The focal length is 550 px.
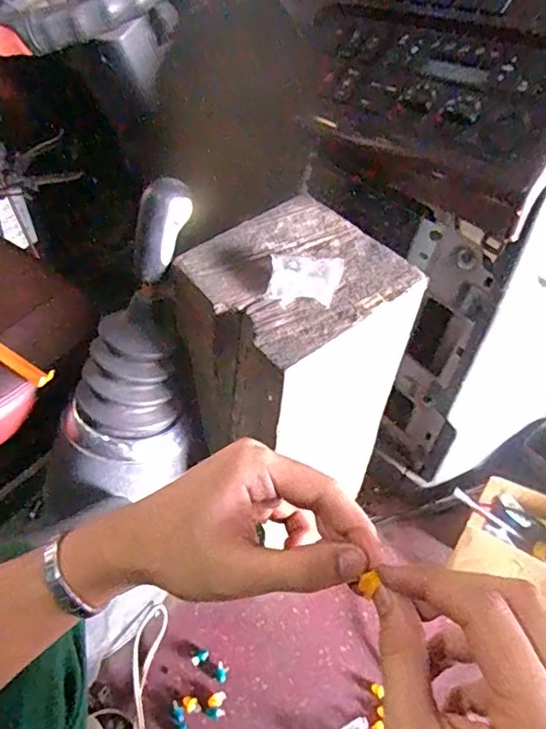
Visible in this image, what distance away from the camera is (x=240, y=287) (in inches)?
21.96

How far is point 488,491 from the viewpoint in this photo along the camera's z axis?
938 millimetres

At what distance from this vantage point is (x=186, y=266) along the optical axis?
576 mm

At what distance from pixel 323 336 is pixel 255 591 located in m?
0.290

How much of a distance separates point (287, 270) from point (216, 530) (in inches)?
13.32

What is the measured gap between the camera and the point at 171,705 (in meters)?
0.721

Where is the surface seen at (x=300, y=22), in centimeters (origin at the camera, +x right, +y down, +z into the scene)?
(3.8, -50.4, 82.1)

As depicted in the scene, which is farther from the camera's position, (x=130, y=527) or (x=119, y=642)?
(x=119, y=642)

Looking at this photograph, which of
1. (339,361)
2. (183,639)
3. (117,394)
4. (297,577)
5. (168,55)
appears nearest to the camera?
(297,577)

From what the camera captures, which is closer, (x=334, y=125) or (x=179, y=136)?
(x=334, y=125)

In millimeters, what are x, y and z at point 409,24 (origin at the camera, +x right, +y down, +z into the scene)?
(159, -402, 671)

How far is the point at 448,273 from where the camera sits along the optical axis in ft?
2.284

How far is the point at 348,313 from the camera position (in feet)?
1.776

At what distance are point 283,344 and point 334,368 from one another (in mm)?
77

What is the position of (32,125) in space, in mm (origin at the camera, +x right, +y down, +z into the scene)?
(-473, -469, 1044)

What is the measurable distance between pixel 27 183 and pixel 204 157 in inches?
15.23

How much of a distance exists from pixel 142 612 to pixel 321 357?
1.630 ft

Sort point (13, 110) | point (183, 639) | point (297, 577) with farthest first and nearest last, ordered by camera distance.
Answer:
1. point (13, 110)
2. point (183, 639)
3. point (297, 577)

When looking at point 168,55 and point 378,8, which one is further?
point 168,55

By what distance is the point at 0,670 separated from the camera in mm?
295

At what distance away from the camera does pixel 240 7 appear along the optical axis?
0.873 m

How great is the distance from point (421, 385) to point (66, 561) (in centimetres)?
66.3

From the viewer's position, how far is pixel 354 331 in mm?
542
